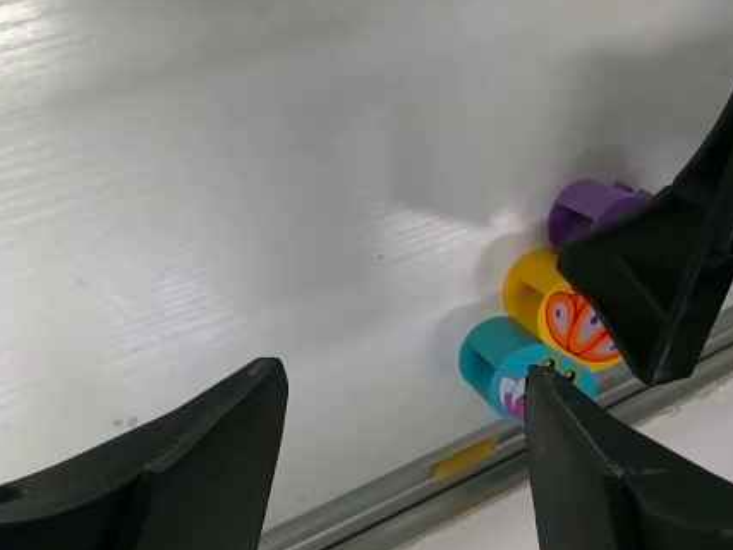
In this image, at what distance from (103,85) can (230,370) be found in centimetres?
11.7

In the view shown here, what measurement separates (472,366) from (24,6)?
21.9 centimetres

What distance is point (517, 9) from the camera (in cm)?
26.7

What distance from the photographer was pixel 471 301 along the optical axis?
30.9 centimetres

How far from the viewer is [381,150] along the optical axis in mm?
269

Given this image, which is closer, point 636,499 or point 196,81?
point 636,499

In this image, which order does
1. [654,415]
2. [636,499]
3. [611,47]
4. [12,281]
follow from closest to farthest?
[636,499]
[12,281]
[611,47]
[654,415]

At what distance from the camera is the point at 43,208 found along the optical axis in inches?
9.29

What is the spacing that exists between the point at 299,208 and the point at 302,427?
0.100 meters

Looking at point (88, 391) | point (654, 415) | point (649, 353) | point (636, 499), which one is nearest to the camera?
point (636, 499)

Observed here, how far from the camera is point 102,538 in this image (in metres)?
0.070

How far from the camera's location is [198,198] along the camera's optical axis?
252 mm

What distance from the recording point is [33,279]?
24.3 cm

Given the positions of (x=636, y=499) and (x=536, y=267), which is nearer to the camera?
(x=636, y=499)

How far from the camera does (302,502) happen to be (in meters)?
0.316

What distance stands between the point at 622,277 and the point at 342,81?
0.126 metres

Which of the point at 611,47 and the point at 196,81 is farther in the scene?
the point at 611,47

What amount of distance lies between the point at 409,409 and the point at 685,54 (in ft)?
0.688

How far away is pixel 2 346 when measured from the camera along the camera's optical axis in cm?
24.7

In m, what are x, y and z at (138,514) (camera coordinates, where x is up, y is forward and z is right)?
(-0.027, 0.077, -0.026)

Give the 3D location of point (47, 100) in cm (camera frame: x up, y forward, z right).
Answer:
(5.5, 22.6, -10.1)

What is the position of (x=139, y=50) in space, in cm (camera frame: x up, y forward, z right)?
(7.3, 22.9, -7.3)

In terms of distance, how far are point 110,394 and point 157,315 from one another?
3.7cm
